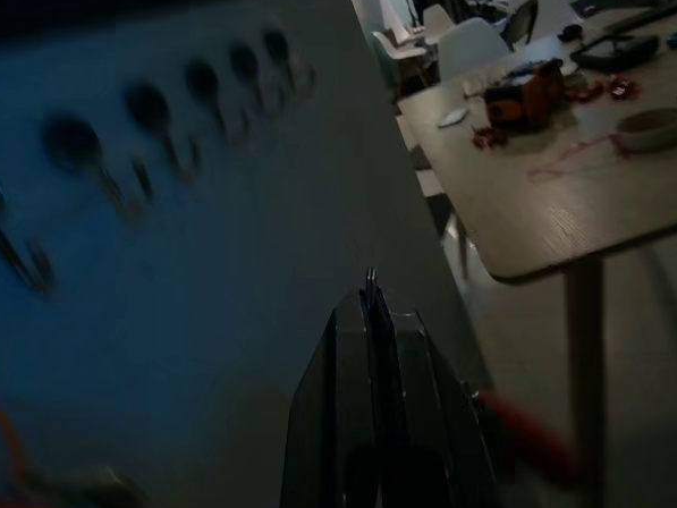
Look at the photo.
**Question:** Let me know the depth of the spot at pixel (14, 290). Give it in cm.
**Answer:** ~16.7 centimetres.

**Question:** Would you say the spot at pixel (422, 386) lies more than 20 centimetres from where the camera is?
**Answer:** No.

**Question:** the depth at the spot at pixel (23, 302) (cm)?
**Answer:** ~16.9 centimetres.

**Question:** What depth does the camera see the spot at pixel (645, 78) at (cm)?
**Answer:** ~81.1 centimetres.

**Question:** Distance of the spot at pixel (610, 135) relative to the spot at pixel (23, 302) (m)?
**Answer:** ~0.767 metres.

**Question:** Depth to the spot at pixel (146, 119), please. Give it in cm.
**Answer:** ~22.5 centimetres.

